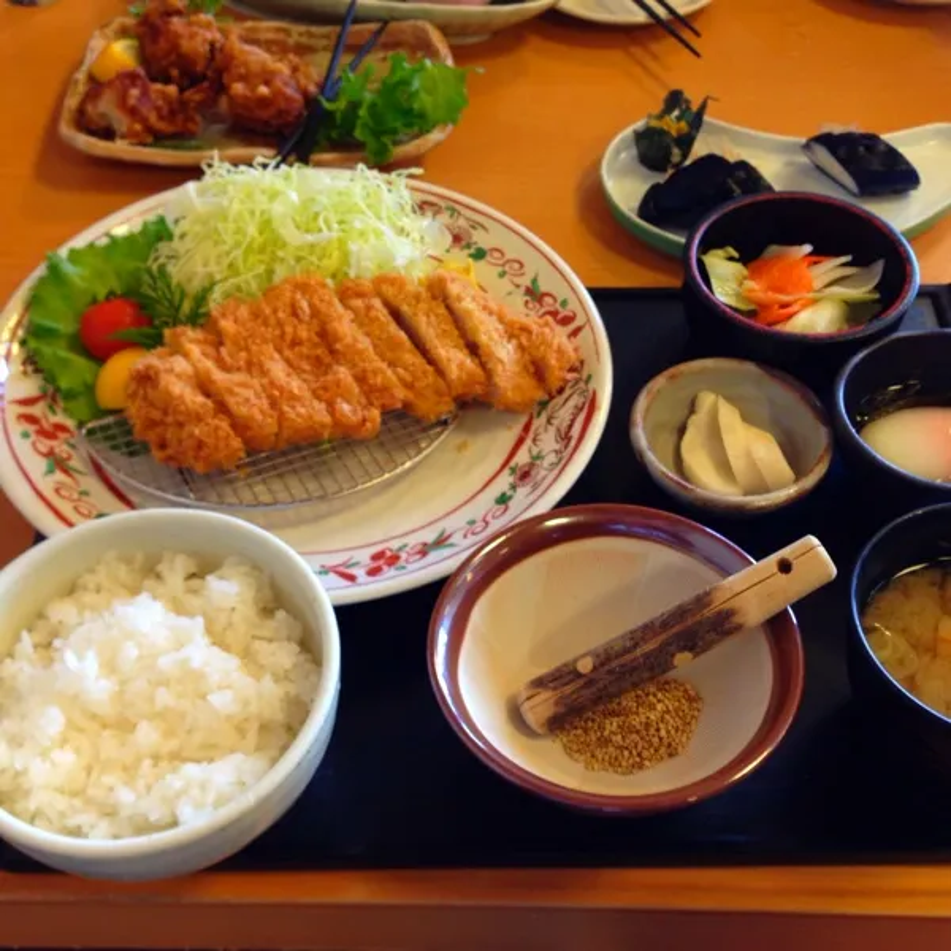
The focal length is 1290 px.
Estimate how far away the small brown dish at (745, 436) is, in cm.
55.3
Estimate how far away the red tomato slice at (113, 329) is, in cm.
58.2
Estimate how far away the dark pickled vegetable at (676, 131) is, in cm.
69.8
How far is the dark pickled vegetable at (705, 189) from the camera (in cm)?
65.8
